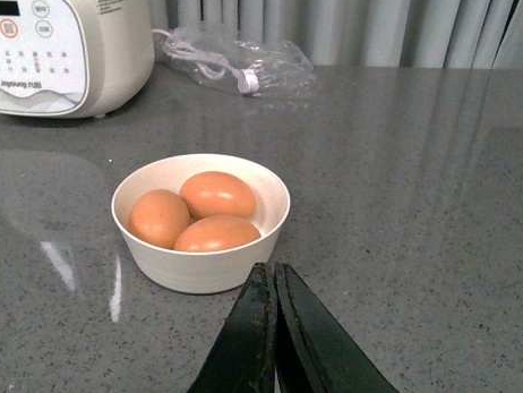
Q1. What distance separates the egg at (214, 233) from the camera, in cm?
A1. 27.5 centimetres

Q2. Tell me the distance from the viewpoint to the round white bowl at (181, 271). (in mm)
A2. 268 millimetres

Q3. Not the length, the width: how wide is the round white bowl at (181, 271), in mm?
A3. 109 millimetres

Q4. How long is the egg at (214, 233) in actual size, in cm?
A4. 5.1 centimetres

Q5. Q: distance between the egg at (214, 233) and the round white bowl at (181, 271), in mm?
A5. 30 millimetres

